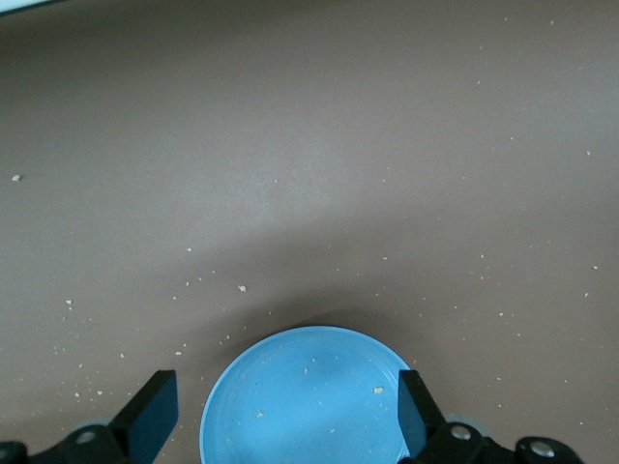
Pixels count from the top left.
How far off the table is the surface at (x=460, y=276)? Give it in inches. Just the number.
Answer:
0.0
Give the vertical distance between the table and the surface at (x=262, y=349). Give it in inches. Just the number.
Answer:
0.7
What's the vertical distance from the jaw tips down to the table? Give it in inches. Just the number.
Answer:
6.7
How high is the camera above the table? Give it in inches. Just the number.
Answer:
13.1
